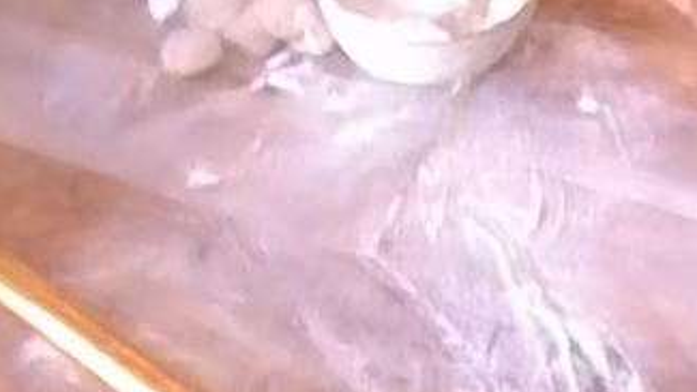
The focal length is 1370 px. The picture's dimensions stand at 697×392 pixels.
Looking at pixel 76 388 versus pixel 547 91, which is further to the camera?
pixel 547 91

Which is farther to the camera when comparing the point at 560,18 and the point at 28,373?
the point at 560,18

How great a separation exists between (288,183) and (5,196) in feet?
0.475

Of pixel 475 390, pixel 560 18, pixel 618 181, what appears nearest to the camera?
pixel 475 390

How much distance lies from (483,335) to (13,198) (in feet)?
0.813

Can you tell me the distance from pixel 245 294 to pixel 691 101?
25.3 cm

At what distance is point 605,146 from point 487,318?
119 millimetres

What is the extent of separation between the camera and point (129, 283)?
64.9cm

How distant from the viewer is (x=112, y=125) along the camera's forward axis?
0.708 metres

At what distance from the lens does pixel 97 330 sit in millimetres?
628

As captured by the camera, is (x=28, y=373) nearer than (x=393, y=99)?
Yes

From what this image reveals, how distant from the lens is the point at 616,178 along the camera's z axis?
682mm

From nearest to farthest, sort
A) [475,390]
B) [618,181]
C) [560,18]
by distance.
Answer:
[475,390] < [618,181] < [560,18]

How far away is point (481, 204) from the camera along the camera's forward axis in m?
0.675

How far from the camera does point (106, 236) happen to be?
0.668m

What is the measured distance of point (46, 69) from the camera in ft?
2.418

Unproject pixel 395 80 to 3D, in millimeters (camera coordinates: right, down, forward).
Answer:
(25, -60, 721)

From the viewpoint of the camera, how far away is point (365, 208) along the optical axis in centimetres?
67.6

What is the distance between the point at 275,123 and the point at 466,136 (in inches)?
3.85

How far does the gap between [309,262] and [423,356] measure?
0.243 feet

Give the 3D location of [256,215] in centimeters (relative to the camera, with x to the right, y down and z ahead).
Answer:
(-4.5, 0.9, 67.4)

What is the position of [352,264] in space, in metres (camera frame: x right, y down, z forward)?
(0.002, 0.033, 0.656)

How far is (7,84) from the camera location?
73.5 cm
